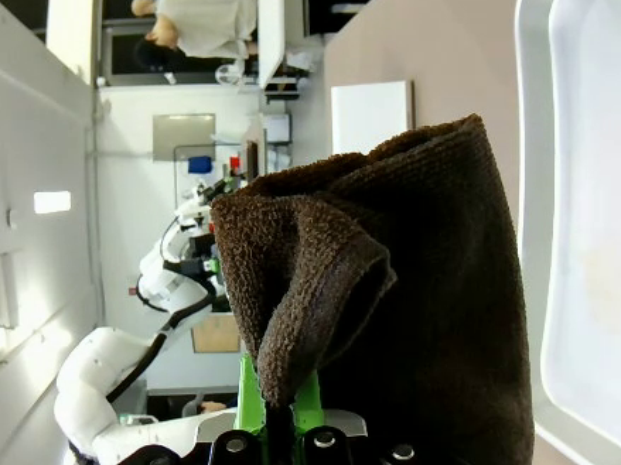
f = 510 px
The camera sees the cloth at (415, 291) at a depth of 135 millimetres.
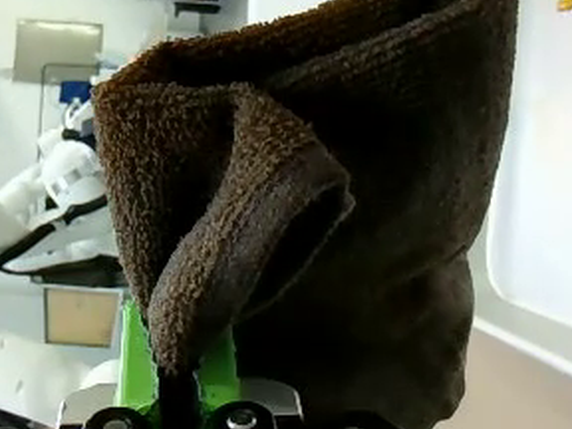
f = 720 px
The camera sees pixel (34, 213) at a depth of 1190 millimetres.
